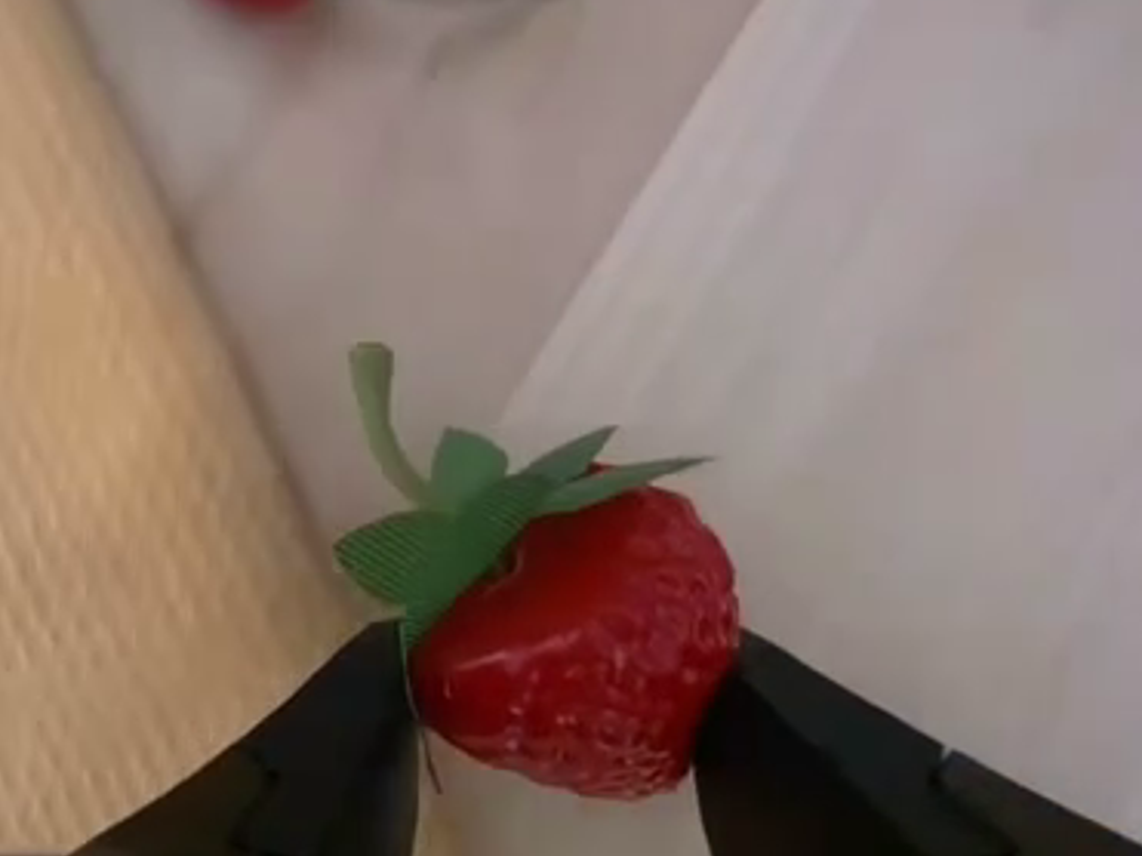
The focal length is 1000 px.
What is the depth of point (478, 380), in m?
0.130
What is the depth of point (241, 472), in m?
0.120
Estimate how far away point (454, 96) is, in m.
0.132
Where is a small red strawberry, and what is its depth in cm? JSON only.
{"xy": [549, 565], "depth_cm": 9.6}
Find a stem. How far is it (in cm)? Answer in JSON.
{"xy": [392, 460], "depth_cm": 12.6}
